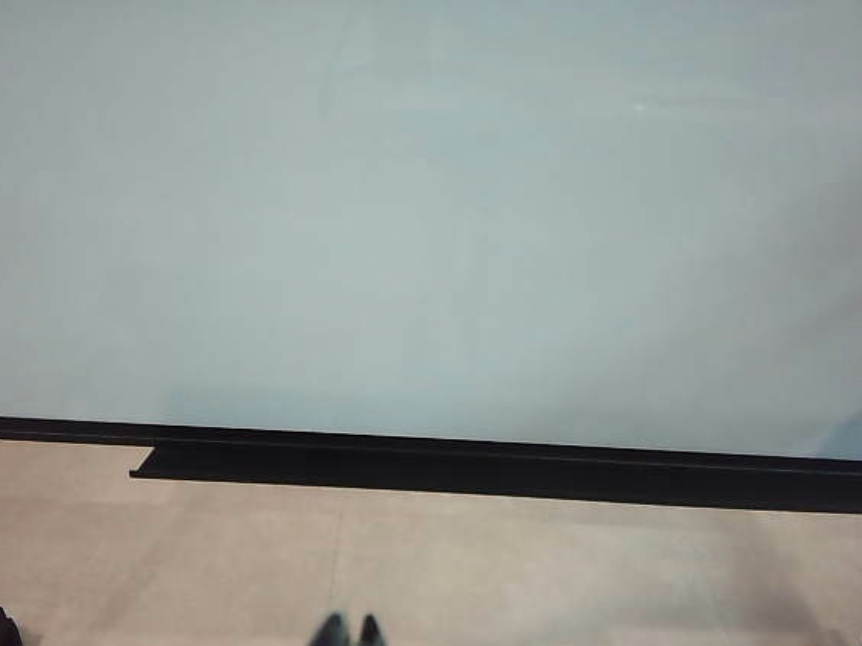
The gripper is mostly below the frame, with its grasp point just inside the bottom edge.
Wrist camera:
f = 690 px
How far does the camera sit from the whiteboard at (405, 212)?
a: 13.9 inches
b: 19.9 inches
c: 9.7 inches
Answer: b
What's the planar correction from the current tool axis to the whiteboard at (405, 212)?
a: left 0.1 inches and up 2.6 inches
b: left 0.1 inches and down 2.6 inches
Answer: b
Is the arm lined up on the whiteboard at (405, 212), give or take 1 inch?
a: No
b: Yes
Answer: a
